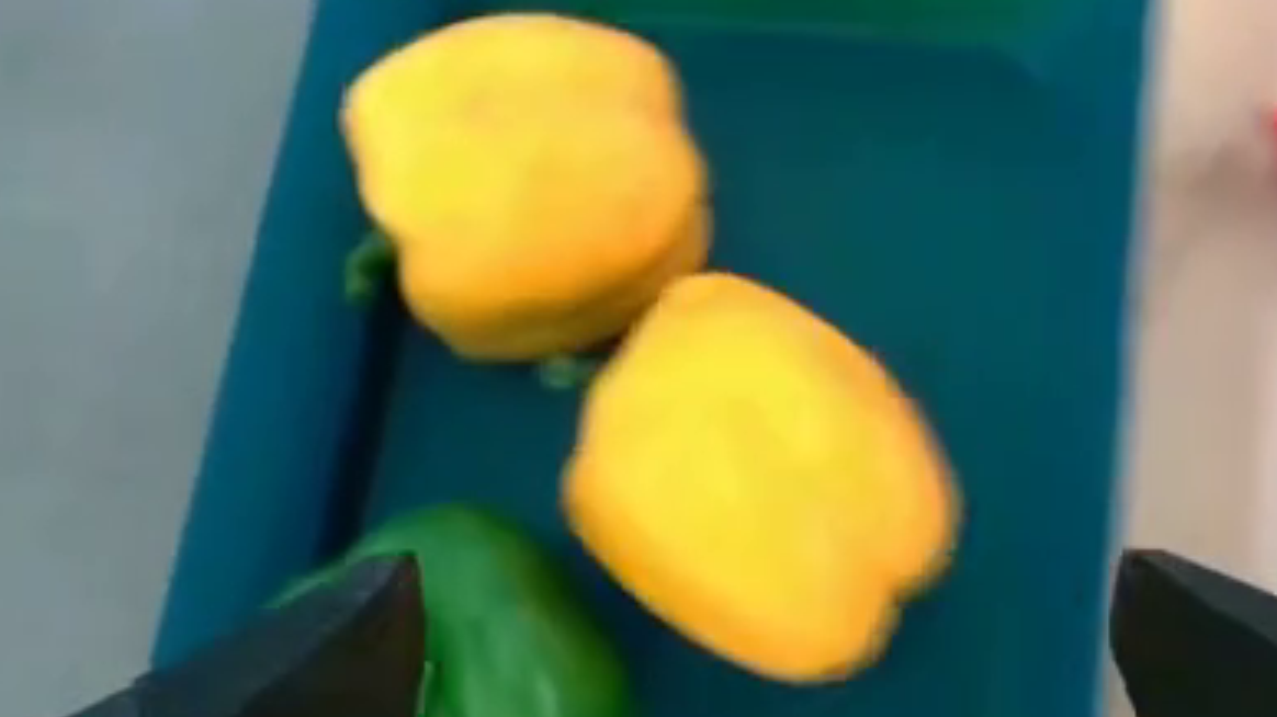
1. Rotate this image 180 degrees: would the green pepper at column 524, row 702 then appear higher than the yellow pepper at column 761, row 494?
Yes.
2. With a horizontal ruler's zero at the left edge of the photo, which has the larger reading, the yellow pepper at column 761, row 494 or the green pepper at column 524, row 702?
The yellow pepper.
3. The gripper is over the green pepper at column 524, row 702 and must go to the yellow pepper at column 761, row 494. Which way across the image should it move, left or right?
Right.
